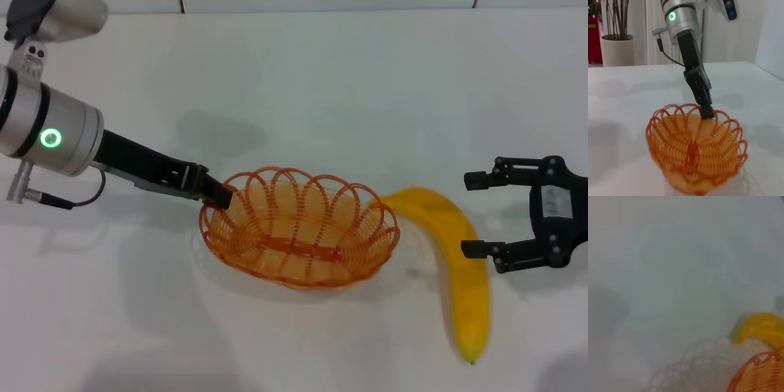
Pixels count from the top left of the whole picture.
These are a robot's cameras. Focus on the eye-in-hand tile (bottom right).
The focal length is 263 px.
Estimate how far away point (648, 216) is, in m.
0.404
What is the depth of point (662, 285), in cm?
35.0
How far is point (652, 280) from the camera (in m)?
0.345
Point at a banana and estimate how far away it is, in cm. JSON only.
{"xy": [765, 326], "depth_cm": 38.7}
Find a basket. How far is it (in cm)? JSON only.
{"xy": [765, 380], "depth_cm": 31.0}
